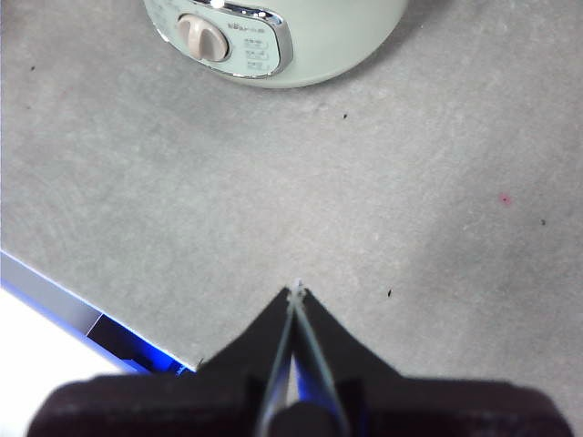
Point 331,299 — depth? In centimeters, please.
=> 34.2 cm.
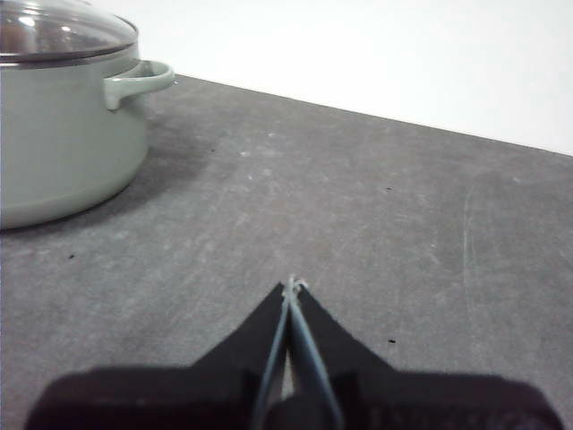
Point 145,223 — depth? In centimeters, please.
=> 36.2 cm.
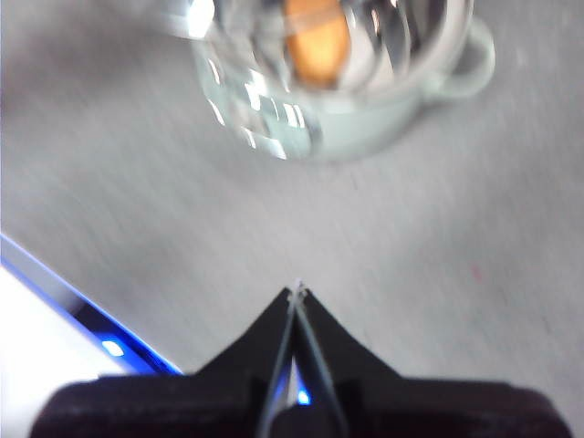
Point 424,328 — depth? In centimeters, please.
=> 41.6 cm.
